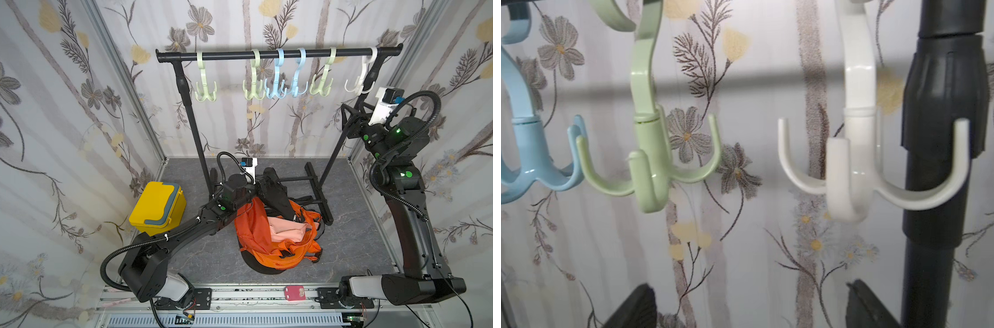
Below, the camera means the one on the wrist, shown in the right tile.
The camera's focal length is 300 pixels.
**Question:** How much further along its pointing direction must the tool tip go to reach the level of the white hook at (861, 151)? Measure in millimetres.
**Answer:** Approximately 59 millimetres.

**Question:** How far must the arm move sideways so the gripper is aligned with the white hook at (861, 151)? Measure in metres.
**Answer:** I'd say 0.053 metres right.

